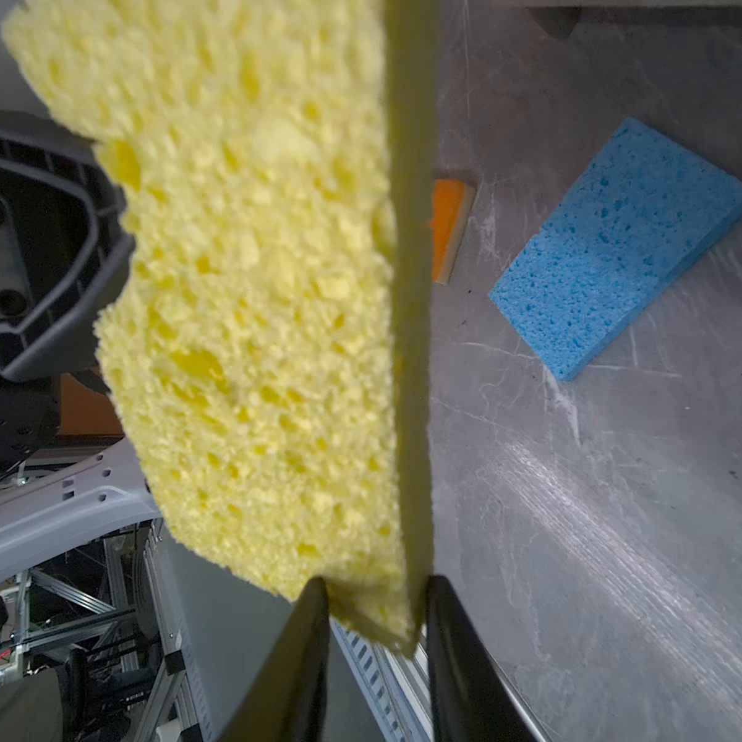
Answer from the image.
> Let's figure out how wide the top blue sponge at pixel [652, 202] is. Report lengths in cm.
approx. 7.7 centimeters
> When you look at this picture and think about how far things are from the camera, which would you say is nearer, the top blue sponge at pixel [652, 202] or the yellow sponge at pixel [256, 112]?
the yellow sponge
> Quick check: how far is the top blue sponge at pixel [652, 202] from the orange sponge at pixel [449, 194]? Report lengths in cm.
approx. 13.5 centimeters
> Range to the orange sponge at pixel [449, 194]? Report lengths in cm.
approx. 31.2 centimeters
